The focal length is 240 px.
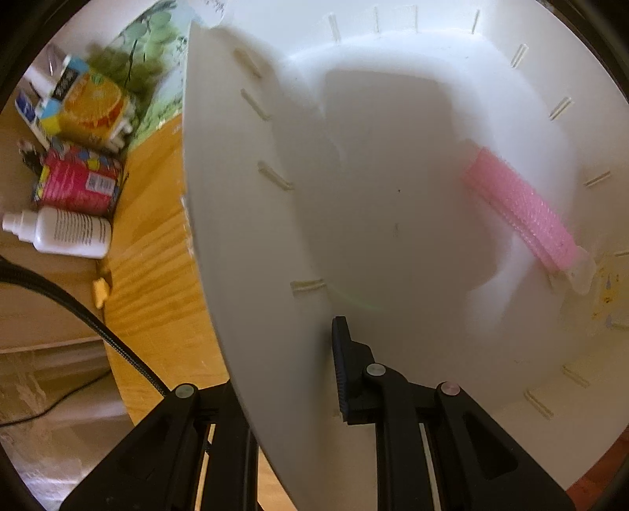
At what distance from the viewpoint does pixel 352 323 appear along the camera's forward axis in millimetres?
146

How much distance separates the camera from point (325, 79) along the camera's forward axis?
0.16 meters

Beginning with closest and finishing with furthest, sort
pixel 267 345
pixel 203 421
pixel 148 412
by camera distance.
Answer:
pixel 203 421 → pixel 267 345 → pixel 148 412

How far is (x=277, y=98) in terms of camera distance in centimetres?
16.8

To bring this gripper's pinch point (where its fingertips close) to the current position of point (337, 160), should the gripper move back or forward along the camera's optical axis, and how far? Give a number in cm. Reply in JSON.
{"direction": "forward", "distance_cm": 2.8}

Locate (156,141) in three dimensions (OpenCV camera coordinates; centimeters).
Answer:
(-17.9, -13.6, 20.3)

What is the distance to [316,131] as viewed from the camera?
0.16 meters

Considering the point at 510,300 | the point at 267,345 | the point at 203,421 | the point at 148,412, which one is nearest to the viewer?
the point at 203,421

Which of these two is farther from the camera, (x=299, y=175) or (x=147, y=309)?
(x=147, y=309)

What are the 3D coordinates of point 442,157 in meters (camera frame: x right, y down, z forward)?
(0.090, -0.074, 0.142)

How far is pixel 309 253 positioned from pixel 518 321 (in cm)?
15.8

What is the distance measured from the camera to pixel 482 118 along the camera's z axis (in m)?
0.14

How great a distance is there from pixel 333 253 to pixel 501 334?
132mm

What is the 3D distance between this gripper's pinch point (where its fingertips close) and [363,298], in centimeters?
3.7

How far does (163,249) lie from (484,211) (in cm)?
26.2

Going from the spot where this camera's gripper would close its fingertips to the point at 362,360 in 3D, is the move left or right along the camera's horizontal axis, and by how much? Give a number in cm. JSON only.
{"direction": "right", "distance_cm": 1.8}

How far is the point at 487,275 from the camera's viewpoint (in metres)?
0.13

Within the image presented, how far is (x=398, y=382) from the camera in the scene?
7.2cm

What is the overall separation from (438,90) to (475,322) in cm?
18.2

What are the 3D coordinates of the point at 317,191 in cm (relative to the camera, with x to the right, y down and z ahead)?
(0.1, -4.8, 16.0)

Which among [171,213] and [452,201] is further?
[171,213]

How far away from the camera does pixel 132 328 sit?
19.4cm

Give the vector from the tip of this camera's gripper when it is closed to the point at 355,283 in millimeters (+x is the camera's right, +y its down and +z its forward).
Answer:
(26, -21, 19)

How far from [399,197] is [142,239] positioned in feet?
0.77

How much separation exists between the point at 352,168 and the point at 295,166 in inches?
1.59

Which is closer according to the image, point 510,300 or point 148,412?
point 510,300

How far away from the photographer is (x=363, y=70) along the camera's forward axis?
15.5cm
